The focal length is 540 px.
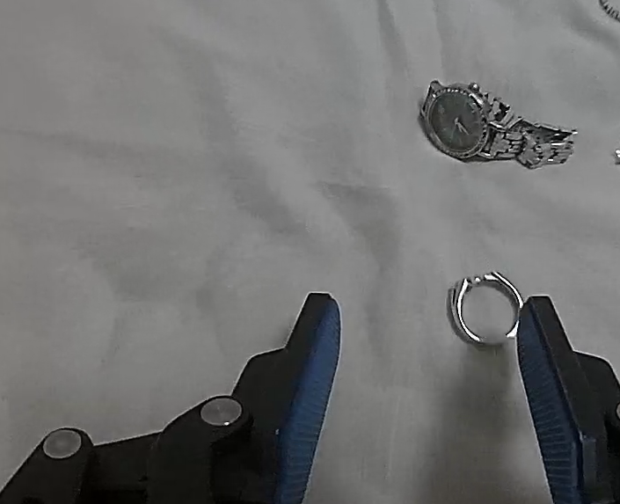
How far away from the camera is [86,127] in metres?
0.184

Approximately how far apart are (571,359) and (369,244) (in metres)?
0.072

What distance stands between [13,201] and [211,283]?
0.086m

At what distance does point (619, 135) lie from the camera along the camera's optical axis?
0.512 ft

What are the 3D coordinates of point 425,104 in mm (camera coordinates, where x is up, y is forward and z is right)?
(49, 170, 37)

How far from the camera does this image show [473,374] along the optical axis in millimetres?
132

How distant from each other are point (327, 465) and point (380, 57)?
5.32 inches

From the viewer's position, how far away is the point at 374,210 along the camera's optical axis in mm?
156

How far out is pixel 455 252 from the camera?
14.7cm

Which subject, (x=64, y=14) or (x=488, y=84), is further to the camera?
(x=64, y=14)

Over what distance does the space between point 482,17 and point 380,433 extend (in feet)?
0.508

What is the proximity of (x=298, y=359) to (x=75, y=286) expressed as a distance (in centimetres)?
9.5

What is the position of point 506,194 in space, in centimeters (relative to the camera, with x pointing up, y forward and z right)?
(1.6, 15.2, 5.8)

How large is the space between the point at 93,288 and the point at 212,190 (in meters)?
0.048

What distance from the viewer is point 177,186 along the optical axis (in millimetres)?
167

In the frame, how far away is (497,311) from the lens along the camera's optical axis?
138mm

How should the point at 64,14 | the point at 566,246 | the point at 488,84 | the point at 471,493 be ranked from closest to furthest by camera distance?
the point at 471,493 → the point at 566,246 → the point at 488,84 → the point at 64,14

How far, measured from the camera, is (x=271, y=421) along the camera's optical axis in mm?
78

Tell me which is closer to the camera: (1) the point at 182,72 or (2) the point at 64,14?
(1) the point at 182,72

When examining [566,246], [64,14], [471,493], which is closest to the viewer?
[471,493]

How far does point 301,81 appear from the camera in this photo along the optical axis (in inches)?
7.12

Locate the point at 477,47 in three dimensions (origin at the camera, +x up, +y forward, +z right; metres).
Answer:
(0.074, 0.179, 0.059)

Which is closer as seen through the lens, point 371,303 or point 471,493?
point 471,493
